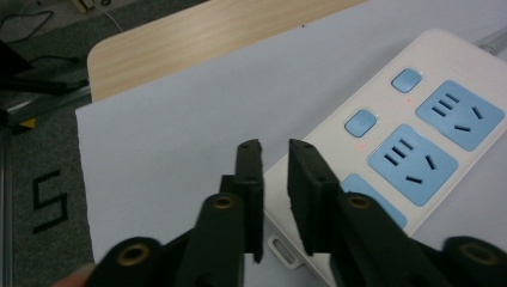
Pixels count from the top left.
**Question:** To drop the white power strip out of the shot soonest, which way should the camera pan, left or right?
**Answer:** left

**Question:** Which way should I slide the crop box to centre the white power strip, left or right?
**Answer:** right

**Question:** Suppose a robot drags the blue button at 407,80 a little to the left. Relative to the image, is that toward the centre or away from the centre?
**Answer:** toward the centre

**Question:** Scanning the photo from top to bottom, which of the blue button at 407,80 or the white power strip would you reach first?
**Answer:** the blue button

